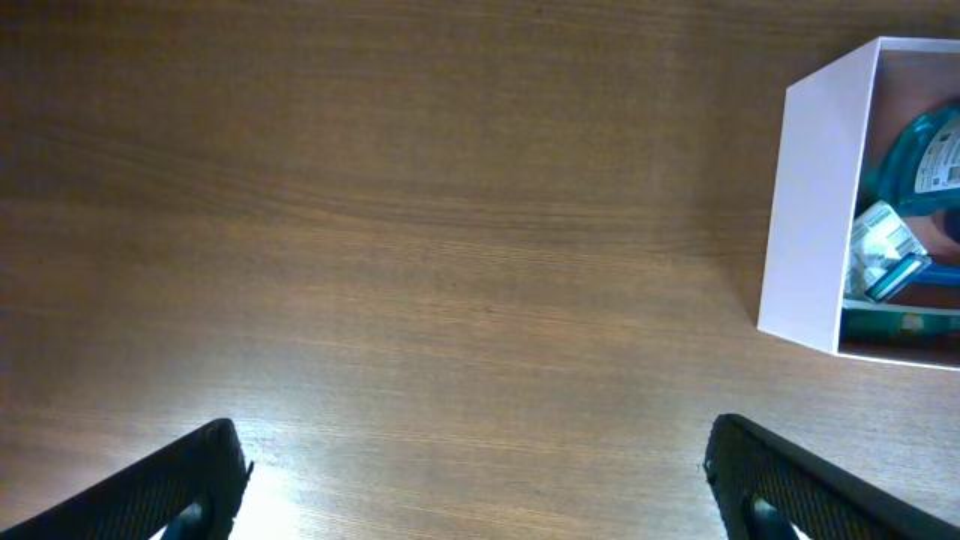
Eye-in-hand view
The small packet at column 879, row 246, left of the hand or right of it?
Right.
how far left-right is the container at column 812, row 195 relative to the hand
Report lengths in mm. No need to be exact.
Right by 224 millimeters.
Ignoring left-right and up-down, how far ahead of the fingers along the approach axis is the small packet at column 879, row 246? Report lengths in mm. No need to be exact.
250 millimeters.
Would the gripper still be short of the container at column 812, row 195 after advancing 200 millimeters in the direction it points? Reply YES or NO.
YES.
